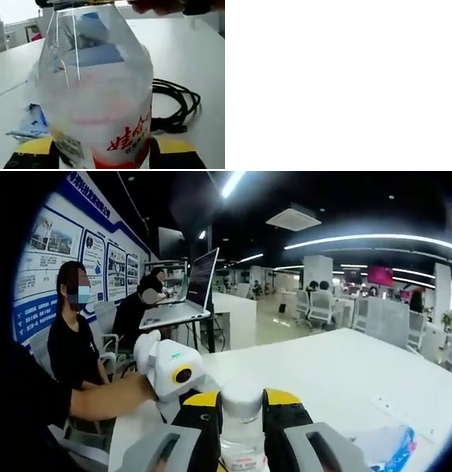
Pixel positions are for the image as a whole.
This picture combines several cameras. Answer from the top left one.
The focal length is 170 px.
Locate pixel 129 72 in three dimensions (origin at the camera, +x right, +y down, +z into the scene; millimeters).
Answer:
(7, -5, 68)

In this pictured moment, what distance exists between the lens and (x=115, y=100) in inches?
2.64

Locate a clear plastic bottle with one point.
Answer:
(99,113)

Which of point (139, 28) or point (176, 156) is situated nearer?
point (176, 156)

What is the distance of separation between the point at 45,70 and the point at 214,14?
2450 millimetres

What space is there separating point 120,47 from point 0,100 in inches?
14.05

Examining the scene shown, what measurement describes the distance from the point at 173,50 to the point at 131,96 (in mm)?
516

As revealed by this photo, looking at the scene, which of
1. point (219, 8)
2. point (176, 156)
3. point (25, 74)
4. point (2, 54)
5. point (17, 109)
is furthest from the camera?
point (2, 54)

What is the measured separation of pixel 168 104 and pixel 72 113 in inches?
8.78

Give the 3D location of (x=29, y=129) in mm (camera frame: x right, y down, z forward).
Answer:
(-110, 63, 205)

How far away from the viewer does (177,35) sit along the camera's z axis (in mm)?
771

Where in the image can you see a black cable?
[176,100]

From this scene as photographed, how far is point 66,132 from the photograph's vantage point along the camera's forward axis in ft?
0.24

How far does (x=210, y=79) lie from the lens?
0.31 metres

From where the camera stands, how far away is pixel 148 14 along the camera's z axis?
7.541ft

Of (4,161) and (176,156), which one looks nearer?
(176,156)

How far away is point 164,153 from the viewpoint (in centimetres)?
8.9

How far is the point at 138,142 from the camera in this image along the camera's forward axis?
3.24 inches

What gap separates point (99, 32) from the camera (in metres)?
0.06
